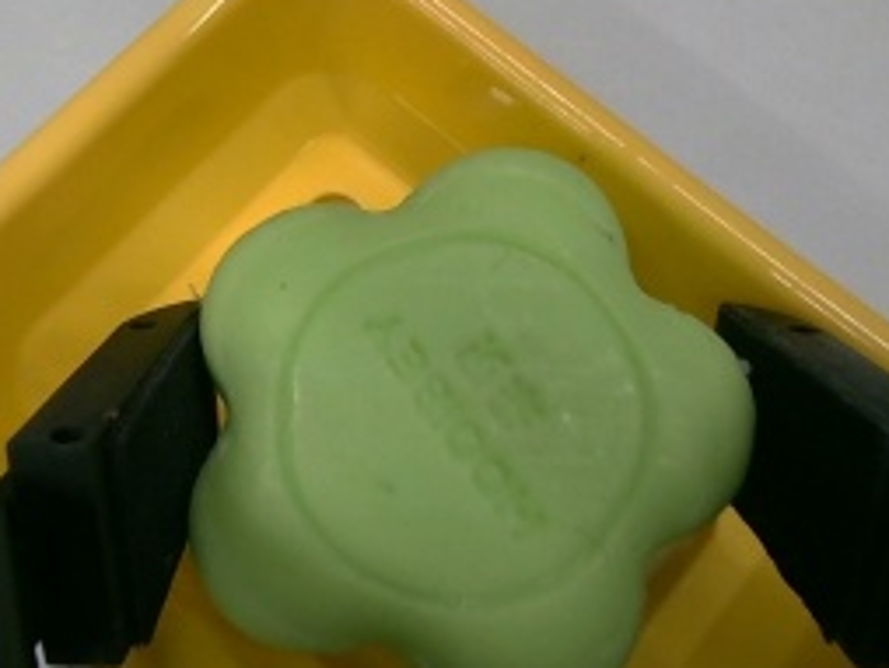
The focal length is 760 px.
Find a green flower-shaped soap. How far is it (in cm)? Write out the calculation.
Location: (467, 438)
Endpoints: (200, 327), (723, 507)
Span in the image = √((723 − 200)² + (507 − 327)²) = 553 px
True span ≈ 5.3 cm
Depth = focal length × true span / span in the image = 760 × 5.3 / 553 = 7.3 cm
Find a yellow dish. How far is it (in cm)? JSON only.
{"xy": [1, 257], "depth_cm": 9.9}
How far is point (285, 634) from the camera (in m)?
0.068
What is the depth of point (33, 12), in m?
0.144
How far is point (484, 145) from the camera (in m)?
0.113
